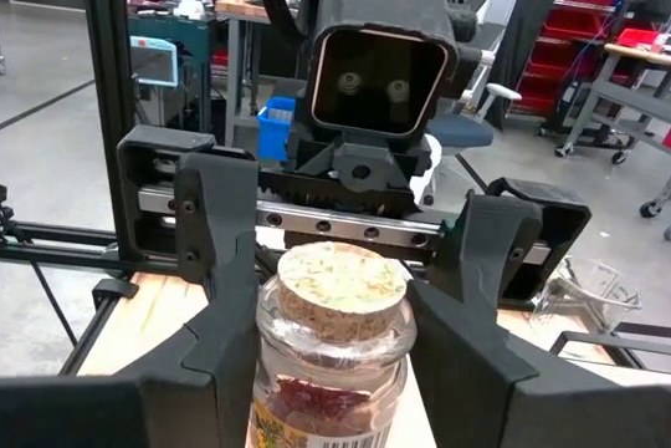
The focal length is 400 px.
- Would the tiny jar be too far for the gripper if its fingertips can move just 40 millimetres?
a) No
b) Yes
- a)
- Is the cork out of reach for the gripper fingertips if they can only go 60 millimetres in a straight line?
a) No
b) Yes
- a)
